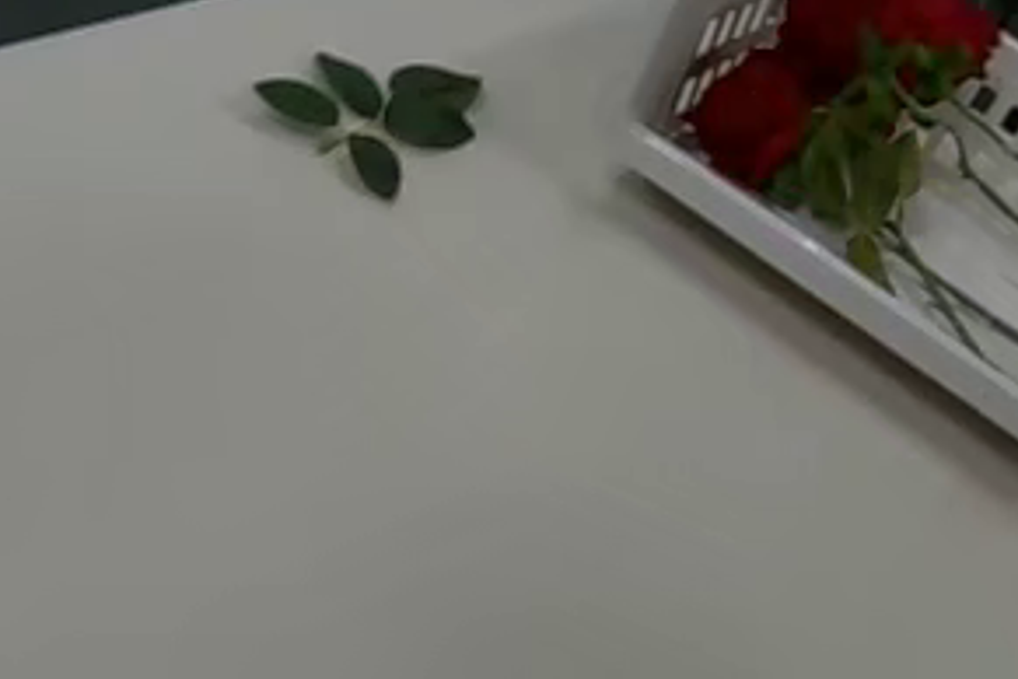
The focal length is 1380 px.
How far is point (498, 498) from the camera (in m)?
0.565
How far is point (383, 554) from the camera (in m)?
0.518
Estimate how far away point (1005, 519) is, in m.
0.704
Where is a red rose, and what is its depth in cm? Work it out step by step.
Position in the image: (753, 120)
Opposite edges: (717, 80), (793, 157)
Apparent size = sqrt((793 - 717)^2 + (157 - 80)^2) = 108 px
Actual size: about 6.4 cm
Distance = focal length * actual size / apparent size = 1380 * 6.4 / 108 = 81.8 cm
